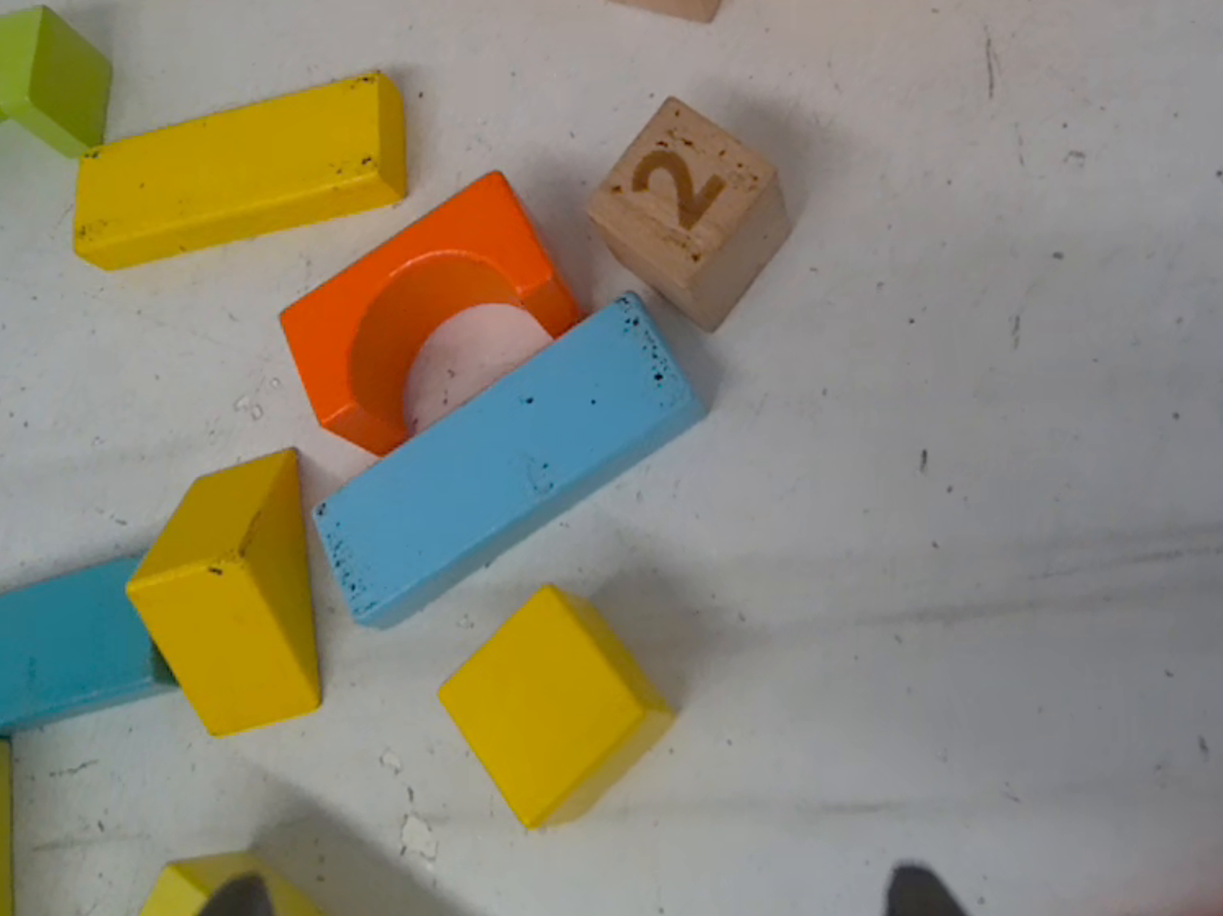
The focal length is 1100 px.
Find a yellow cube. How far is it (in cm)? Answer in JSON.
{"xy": [553, 702], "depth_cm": 20.4}
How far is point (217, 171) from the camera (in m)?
0.287
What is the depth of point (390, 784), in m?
0.238
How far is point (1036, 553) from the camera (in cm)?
21.4
